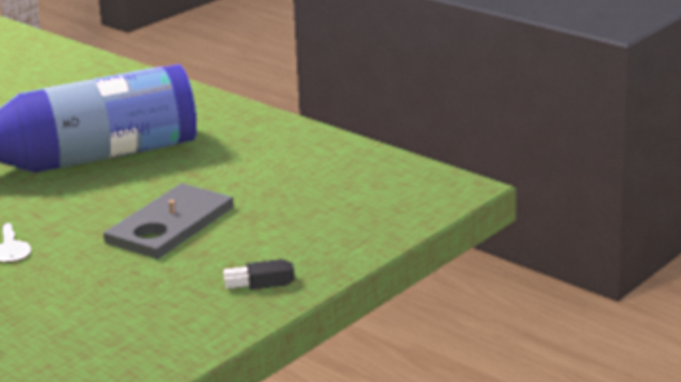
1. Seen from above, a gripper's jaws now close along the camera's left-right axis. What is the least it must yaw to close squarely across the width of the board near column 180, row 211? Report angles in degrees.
34
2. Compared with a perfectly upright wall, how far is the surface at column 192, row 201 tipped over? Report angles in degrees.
90
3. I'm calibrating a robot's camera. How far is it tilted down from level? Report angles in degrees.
27
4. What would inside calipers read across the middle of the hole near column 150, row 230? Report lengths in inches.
1.0
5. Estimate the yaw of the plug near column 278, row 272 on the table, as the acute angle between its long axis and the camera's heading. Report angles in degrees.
82
